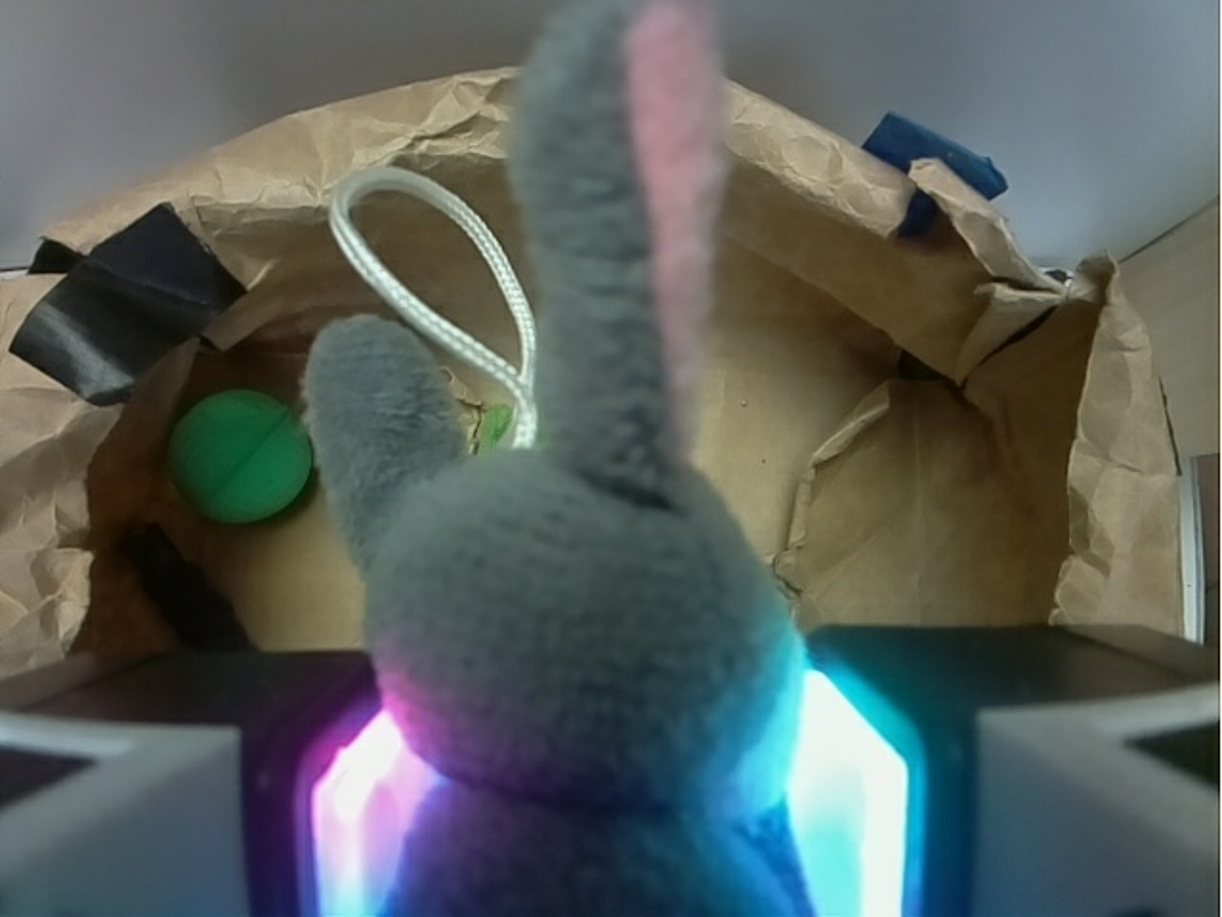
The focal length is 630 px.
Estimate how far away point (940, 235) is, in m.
0.116
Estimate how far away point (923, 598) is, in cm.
20.8
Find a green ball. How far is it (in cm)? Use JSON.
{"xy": [239, 447], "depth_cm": 17.8}
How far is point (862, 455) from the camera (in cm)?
20.8
